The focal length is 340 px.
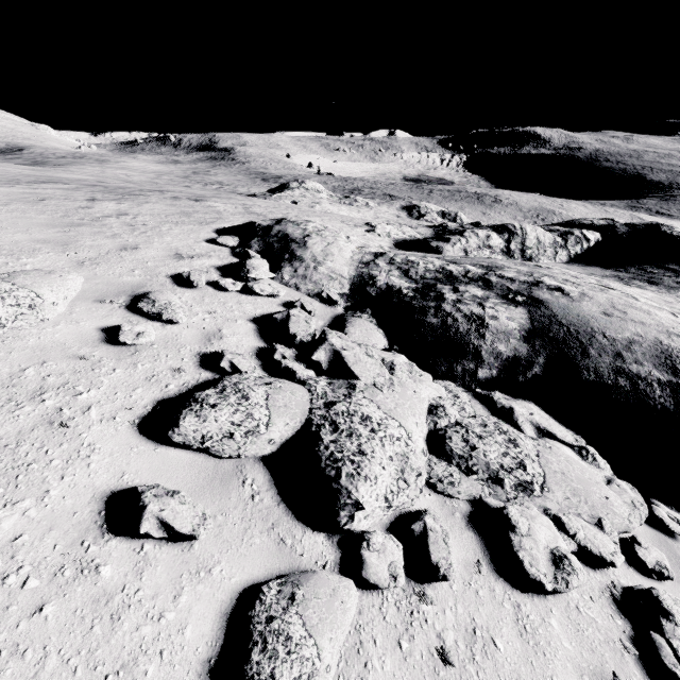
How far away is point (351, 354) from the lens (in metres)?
5.62

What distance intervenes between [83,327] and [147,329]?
2.81 ft

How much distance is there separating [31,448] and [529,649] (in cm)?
498

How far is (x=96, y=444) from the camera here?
347 centimetres

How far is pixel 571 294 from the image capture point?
8383 millimetres

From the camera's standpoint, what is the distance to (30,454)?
320 cm

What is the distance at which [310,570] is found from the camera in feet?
10.0

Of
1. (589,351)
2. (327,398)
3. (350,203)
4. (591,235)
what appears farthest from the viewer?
(350,203)

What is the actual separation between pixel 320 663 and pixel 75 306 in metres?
5.74

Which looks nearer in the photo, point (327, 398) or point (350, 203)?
point (327, 398)

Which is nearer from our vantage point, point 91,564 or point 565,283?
point 91,564

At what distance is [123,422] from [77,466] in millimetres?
641

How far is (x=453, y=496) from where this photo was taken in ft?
14.0

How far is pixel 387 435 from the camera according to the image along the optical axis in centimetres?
433

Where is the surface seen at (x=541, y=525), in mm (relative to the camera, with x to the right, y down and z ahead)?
(2422, 2230, 4090)

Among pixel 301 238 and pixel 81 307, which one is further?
pixel 301 238

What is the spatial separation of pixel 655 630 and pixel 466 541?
7.07 feet

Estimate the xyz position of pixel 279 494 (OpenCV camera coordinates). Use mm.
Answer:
(-635, 1636, 3598)

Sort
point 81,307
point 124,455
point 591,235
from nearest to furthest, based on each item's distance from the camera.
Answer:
point 124,455, point 81,307, point 591,235

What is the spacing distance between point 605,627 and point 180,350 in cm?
610

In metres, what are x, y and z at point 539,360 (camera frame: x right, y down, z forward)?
(3.91, 0.41, 6.67)

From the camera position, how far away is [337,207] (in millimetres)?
29078

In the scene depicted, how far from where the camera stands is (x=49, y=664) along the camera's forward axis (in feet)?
6.98
